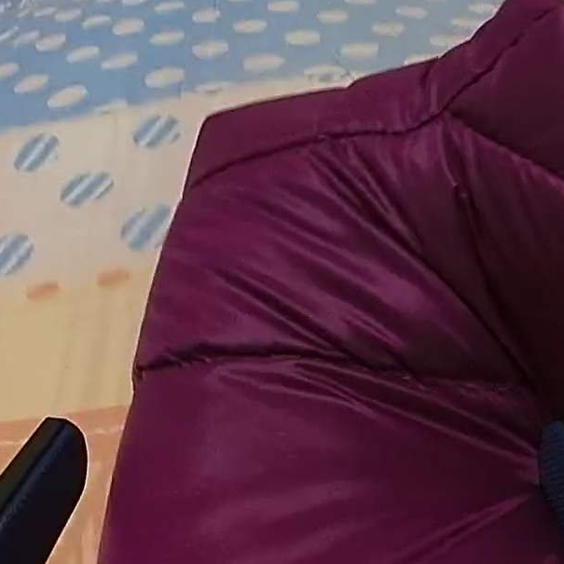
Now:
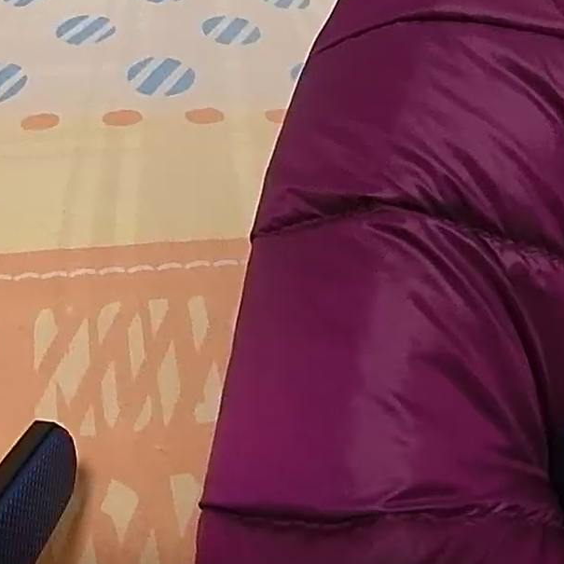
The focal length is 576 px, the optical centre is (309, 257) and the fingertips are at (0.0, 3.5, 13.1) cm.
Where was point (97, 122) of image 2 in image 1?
[92, 285]
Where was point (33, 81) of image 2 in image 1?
[38, 250]
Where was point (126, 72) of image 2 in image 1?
[120, 228]
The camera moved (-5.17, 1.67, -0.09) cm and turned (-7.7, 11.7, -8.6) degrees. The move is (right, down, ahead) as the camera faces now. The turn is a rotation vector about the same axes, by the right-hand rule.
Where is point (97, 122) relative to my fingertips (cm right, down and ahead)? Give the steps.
In image 1: (92, 285)
Lens distortion: noticeable, but triangulation still works here
With the camera's turn undone = (92, 285) rotated by (7.7, -11.7, 8.6) degrees = (-53, 160)
Disparity in x = -53 - 97 = -150 px
Pixels from centre = -53 - 309 = -362 px
Depth = (focal length * move right - pixels from centre * move ahead) / disparity = (576 * (-5.17) - (-362) * (-0.09)) / (-150) = (-2977.92 - 32.58) / (-150) = -3010.5 / (-150) = 20.1 cm
Right of the camera ~ -7.9 cm
Down from the camera ~ -5.0 cm
Offset = (right, down, depth) - fingertips = (-7.9, -5.0, 20.1) - (0.0, 3.5, 13.1) = (-7.9, -8.5, 7.0) cm
Would closing now pinch that exact spot? no
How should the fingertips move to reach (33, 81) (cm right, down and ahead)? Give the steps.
In image 1: (38, 250)
Lens distortion: noticeable, but triangulation still works here
With the camera's turn undone = (38, 250) rotated by (7.7, -11.7, 8.6) degrees = (-118, 109)
Disparity in x = -118 - 33 = -151 px
Pixels from centre = -118 - 309 = -427 px
Depth = (focal length * move right - pixels from centre * move ahead) / disparity = (576 * (-5.17) - (-427) * (-0.09)) / (-151) = (-2977.92 - 38.43) / (-151) = -3016.35 / (-151) = 20.0 cm
Right of the camera ~ -10.9 cm
Down from the camera ~ -6.9 cm
Offset = (right, down, depth) - fingertips = (-10.9, -6.9, 20.0) - (0.0, 3.5, 13.1) = (-10.9, -10.4, 6.9) cm
Would closing now pinch that exact spot? no
